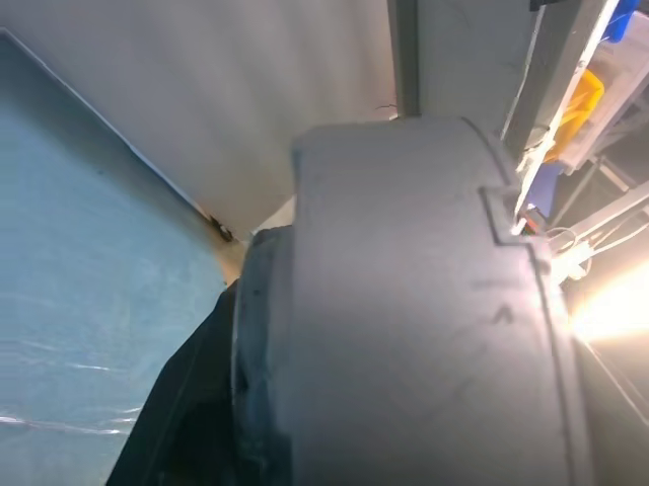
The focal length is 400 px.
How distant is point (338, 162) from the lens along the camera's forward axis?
0.070 metres

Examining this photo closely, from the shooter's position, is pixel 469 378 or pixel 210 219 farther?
pixel 210 219

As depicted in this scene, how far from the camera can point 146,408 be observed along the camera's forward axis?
6.4 cm

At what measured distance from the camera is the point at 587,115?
50.5 centimetres

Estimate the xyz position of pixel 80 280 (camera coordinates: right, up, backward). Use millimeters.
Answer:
(-194, -28, -311)

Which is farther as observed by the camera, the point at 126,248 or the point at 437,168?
the point at 126,248

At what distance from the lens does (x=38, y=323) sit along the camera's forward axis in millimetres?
243

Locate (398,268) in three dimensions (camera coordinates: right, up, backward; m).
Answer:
(0.011, -0.004, -0.063)

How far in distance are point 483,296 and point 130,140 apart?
0.680 metres

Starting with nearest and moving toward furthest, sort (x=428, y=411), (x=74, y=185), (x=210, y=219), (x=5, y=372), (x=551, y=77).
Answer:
(x=428, y=411) < (x=5, y=372) < (x=551, y=77) < (x=74, y=185) < (x=210, y=219)

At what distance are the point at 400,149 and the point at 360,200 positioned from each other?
0.013 metres

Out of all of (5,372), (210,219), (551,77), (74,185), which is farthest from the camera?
(210,219)

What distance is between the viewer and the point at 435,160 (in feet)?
0.228

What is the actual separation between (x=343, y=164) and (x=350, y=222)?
0.011m

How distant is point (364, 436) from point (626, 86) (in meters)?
0.611

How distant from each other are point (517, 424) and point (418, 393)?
16mm

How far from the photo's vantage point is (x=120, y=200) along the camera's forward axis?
0.483 meters

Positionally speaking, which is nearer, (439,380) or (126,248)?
(439,380)

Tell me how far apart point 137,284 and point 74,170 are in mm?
144

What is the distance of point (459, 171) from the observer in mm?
68

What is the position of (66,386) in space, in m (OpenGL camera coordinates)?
(-0.155, -0.084, -0.234)

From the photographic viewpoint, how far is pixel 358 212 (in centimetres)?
6.6

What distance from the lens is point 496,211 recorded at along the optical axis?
0.065m
